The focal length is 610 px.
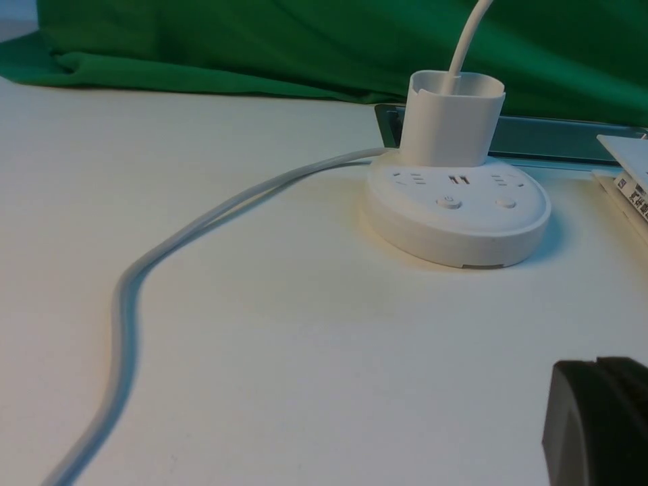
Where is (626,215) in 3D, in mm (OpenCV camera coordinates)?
(235, -21, 462)

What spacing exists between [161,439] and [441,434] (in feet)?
0.41

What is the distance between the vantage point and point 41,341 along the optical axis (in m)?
0.31

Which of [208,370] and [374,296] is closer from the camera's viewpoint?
[208,370]

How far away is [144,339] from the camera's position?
318mm

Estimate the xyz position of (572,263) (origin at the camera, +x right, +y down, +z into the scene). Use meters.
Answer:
(0.171, 0.014, 0.410)

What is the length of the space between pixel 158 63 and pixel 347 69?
176 mm

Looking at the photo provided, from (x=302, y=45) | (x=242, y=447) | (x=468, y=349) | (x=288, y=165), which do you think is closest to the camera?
(x=242, y=447)

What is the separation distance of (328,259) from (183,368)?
12.3cm

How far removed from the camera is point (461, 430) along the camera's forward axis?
0.28 meters

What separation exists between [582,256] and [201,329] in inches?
10.43

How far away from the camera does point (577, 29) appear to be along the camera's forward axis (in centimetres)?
57.0

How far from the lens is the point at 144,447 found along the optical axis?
0.869 feet

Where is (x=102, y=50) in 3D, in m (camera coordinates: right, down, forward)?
(-0.202, -0.176, 0.579)

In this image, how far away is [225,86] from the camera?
23.22 inches

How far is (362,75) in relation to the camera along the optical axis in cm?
60.4

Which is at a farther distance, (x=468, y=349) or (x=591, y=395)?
(x=468, y=349)

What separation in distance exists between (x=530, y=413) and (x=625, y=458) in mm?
229

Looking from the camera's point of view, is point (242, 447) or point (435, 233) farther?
point (435, 233)

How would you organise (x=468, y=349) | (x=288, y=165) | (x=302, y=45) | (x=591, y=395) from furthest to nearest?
(x=302, y=45), (x=288, y=165), (x=468, y=349), (x=591, y=395)

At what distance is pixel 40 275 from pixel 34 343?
55 mm

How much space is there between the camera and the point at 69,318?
32.6cm

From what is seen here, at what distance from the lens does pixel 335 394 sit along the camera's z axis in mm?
297
